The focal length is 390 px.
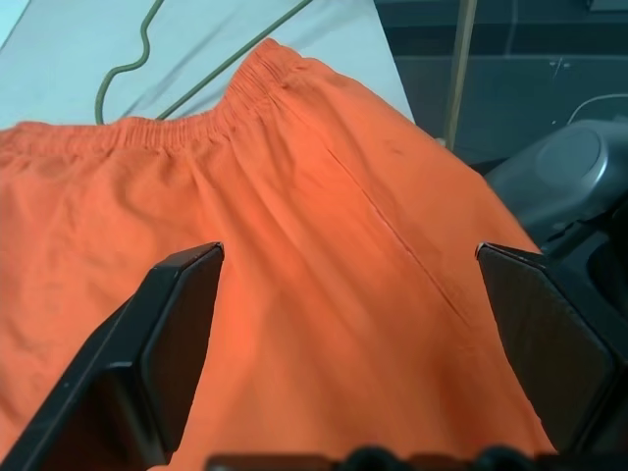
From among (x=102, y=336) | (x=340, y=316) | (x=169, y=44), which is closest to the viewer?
(x=102, y=336)

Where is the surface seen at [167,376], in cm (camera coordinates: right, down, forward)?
(-2.6, 2.5, 6.8)

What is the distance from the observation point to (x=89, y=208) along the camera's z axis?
0.737 feet

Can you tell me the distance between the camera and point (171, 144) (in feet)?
0.825

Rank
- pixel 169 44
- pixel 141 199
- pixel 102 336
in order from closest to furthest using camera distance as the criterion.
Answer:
pixel 102 336 → pixel 141 199 → pixel 169 44

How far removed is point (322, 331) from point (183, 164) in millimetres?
140

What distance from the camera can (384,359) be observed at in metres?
0.156

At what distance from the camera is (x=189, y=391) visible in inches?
3.09

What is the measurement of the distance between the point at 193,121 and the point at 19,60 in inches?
10.99

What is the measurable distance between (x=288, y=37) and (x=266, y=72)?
0.325ft

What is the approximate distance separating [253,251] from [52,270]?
117mm

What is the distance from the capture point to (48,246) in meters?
0.221

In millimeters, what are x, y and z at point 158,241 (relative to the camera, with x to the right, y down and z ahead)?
(-81, 2, 204)

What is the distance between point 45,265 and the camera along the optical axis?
21.5 cm

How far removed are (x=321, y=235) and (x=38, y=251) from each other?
0.164 meters

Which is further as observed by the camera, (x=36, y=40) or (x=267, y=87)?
(x=36, y=40)

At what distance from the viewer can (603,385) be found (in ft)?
0.203

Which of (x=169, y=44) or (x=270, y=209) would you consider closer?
(x=270, y=209)

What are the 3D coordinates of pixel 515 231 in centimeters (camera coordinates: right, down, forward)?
(8.0, -0.2, 15.2)

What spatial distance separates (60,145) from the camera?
0.269 meters

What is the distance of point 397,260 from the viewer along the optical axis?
0.177 meters

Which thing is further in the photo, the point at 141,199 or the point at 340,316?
the point at 141,199

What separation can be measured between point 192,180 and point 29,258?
0.102 meters
